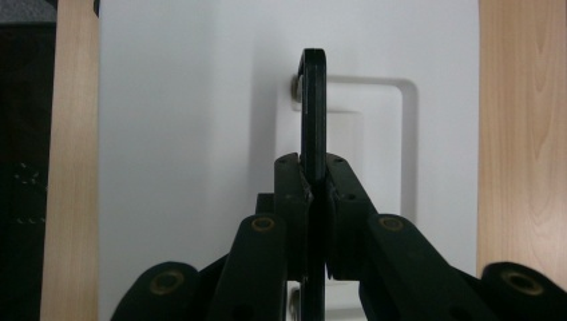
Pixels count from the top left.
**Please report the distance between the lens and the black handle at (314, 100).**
8.9 centimeters.

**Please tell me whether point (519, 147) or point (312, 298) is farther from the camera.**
Point (519, 147).

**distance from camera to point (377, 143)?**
17.8 centimeters.

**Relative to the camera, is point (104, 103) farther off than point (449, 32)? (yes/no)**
No.

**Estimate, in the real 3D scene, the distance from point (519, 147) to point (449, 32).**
26.7 centimeters.

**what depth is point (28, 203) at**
32.2 centimeters.

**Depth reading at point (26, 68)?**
31.8 centimeters.

